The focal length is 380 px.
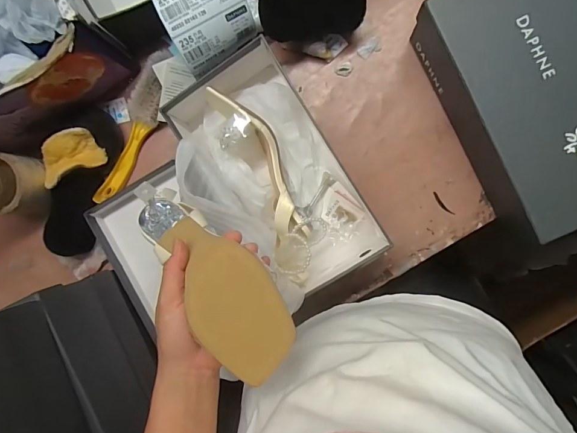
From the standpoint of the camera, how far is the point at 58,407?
36.1 cm

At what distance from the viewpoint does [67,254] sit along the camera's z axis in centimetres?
56.8

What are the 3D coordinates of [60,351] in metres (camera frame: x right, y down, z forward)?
(-0.241, 0.144, 0.390)

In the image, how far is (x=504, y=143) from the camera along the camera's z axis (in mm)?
418

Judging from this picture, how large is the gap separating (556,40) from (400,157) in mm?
203

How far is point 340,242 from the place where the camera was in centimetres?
53.0

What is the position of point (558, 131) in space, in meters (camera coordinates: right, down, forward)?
(0.291, -0.091, 0.415)

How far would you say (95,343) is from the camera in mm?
445

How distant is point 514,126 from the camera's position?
417 millimetres

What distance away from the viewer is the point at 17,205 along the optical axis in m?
0.521

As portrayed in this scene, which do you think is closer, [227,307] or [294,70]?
[227,307]

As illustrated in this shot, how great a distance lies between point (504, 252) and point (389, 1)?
87.6 cm

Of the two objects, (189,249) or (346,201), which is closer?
(189,249)

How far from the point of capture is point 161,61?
20.56 inches

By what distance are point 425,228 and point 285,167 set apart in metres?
0.212

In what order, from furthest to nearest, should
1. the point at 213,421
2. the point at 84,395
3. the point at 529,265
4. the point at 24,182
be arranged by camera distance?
the point at 529,265 > the point at 24,182 > the point at 84,395 > the point at 213,421

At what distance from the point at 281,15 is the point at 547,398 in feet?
1.718

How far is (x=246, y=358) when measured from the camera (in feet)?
0.978

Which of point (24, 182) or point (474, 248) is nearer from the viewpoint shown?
point (24, 182)

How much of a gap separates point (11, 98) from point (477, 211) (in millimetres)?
604

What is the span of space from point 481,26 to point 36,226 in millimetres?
666

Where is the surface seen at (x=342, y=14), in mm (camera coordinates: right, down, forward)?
(72, -269, 514)

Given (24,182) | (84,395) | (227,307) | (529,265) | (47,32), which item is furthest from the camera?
(529,265)
